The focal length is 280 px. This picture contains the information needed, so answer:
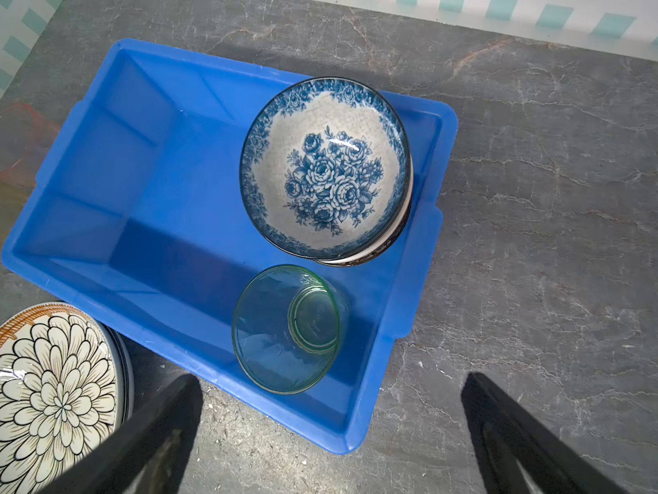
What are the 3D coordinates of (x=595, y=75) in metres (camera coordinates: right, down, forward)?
(0.285, -0.172, 0.285)

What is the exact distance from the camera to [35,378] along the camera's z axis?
0.326 meters

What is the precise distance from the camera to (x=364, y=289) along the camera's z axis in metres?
0.285

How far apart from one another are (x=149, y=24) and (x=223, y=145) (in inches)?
10.79

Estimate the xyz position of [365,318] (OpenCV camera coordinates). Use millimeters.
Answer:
(36, 66, 279)

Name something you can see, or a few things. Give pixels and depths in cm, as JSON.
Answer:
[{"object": "blue bin", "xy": [158, 205], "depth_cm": 35.4}]

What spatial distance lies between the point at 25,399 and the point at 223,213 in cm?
29.6

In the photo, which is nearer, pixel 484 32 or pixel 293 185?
pixel 293 185

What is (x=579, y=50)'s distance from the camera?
0.293 metres

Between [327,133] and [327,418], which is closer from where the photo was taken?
[327,418]

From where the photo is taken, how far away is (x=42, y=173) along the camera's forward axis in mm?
276

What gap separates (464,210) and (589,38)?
259 mm

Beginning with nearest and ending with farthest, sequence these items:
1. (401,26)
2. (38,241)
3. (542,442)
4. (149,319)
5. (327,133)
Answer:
(542,442) → (327,133) → (149,319) → (38,241) → (401,26)

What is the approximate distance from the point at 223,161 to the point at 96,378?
0.269m

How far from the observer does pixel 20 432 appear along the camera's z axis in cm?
31.6

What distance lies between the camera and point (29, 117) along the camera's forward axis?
444mm

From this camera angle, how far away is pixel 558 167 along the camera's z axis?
0.276 meters

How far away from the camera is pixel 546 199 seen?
273mm
